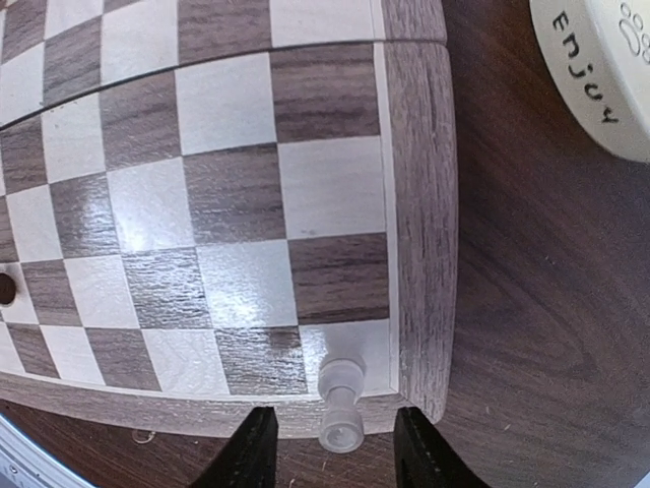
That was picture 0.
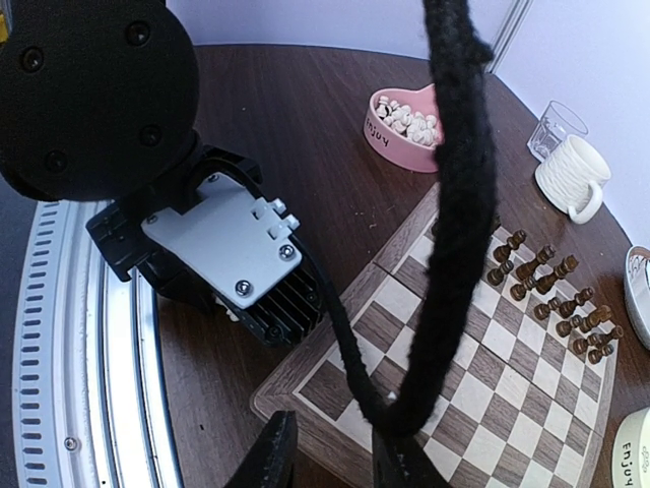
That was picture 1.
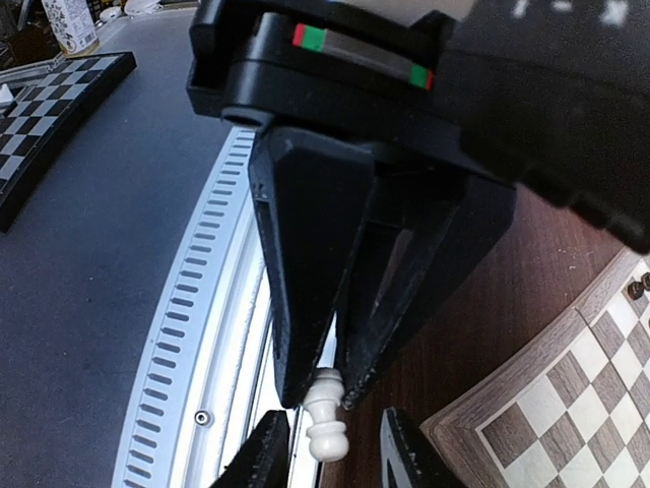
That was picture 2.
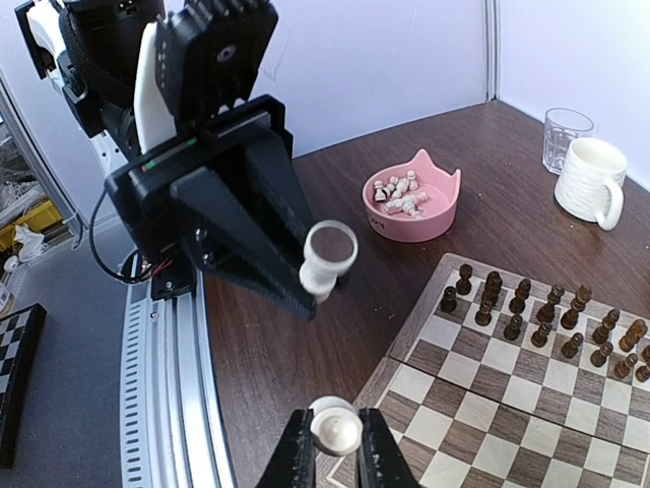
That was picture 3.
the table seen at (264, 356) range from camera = 34.8 centimeters
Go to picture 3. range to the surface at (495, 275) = 29.2 centimeters
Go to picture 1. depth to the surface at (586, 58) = 49.1 centimeters
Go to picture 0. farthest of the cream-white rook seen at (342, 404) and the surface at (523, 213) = the surface at (523, 213)
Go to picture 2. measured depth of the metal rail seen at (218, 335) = 21.5 centimeters
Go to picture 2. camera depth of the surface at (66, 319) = 20.8 centimeters
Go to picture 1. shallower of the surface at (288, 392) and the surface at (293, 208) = the surface at (288, 392)
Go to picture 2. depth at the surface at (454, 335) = 22.3 centimeters
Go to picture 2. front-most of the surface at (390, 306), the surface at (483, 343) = the surface at (390, 306)
